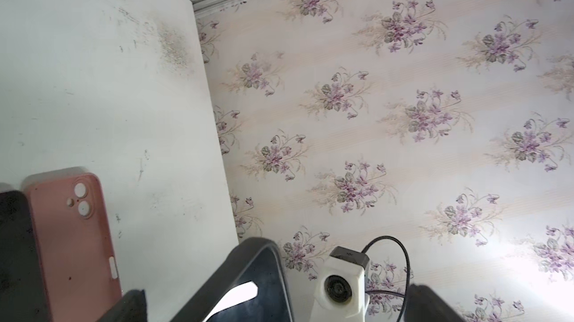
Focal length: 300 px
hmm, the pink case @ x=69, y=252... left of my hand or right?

left

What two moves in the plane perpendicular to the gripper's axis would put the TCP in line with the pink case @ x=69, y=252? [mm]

left 195 millimeters; down 133 millimeters

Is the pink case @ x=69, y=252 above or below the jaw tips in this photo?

above

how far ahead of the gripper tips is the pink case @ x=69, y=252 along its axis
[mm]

about 140 millimeters

